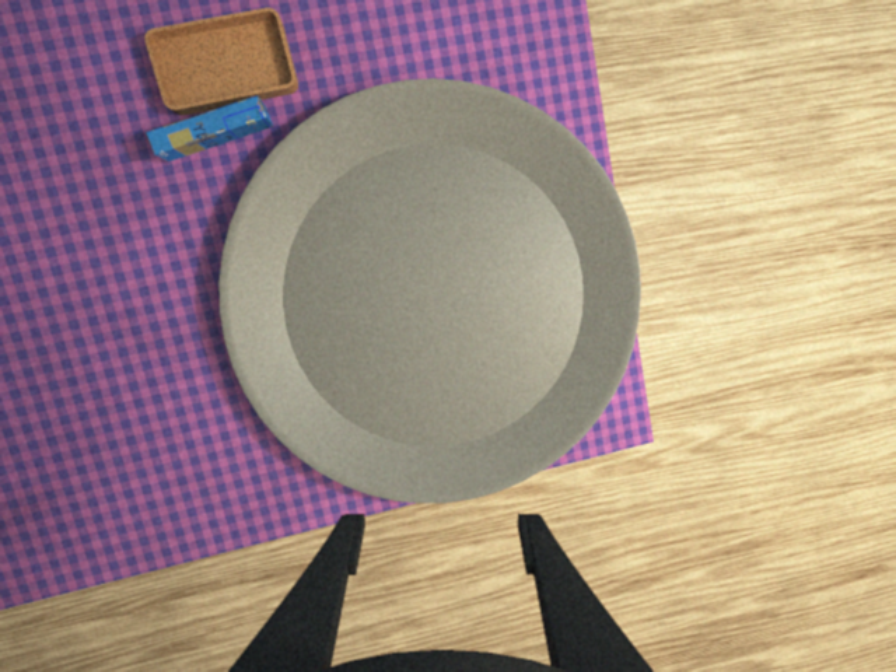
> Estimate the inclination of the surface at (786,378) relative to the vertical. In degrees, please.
approximately 90 deg
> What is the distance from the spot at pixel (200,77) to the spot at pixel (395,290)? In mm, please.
approximately 171 millimetres
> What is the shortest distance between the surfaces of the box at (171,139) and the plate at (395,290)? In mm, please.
approximately 15 millimetres
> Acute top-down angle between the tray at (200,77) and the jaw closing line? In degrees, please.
approximately 13 deg
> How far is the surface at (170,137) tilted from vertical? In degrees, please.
approximately 90 deg
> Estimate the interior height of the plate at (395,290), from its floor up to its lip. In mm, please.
approximately 15 millimetres
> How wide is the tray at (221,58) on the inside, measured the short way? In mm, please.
approximately 41 millimetres
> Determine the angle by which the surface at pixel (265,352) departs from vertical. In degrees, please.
approximately 66 deg
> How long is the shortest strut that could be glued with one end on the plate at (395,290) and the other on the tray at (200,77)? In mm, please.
approximately 24 millimetres
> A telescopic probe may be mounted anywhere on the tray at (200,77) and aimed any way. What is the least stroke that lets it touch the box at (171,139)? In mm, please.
approximately 4 millimetres
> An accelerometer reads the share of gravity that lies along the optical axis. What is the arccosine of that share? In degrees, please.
approximately 10 deg
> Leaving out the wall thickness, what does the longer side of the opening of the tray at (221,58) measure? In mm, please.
approximately 73 millimetres
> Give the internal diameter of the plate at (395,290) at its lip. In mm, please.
approximately 265 millimetres
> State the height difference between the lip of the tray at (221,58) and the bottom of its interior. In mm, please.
approximately 10 millimetres
